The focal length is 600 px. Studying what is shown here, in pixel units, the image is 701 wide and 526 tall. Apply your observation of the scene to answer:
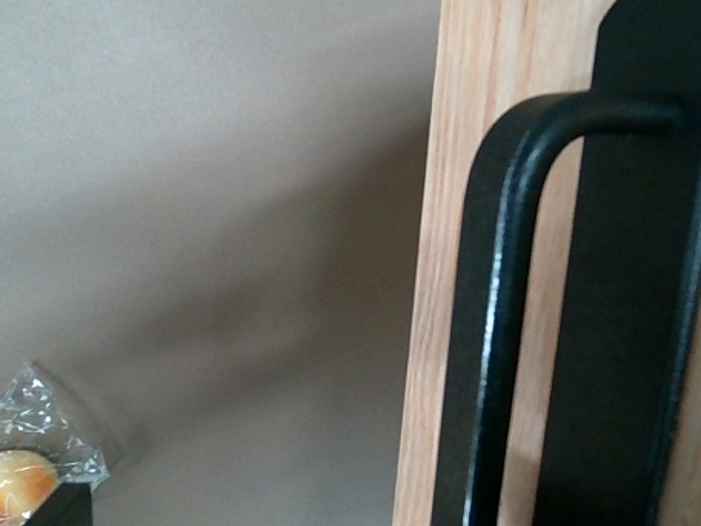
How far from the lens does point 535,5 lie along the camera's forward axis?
12.4cm

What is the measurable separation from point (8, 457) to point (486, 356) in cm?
31.8

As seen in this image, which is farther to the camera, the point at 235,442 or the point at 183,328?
the point at 235,442

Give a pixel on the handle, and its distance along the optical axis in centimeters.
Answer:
(488, 359), 9.2 centimeters

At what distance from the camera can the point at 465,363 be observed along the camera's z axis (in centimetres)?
9.6

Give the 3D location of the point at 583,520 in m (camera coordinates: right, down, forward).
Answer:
(0.044, 0.049, 0.116)

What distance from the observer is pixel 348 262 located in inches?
14.50

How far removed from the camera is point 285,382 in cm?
37.1

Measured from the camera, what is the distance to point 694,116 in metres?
0.095

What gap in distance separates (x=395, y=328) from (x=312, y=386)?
66 millimetres

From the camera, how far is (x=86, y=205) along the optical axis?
1.010ft

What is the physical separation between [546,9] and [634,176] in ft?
0.132

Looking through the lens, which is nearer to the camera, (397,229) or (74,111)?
(74,111)

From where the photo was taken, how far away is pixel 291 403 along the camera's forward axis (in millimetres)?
375

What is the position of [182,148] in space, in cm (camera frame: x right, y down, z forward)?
(-9.1, -6.2, 31.9)

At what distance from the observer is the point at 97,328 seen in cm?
32.4

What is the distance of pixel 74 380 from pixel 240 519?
142mm

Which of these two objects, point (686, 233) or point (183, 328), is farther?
point (183, 328)
